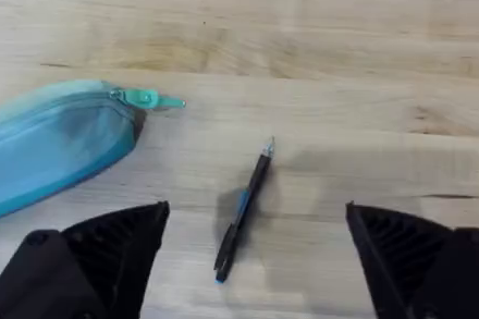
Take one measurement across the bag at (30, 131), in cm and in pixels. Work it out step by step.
Physical size ≈ 9.3 cm
Edges: (16, 99), (57, 192)
Apparent size = sqrt((57 - 16)^2 + (192 - 99)^2) = 102 px
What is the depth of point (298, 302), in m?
0.38
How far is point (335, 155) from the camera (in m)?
0.39
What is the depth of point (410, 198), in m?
0.38
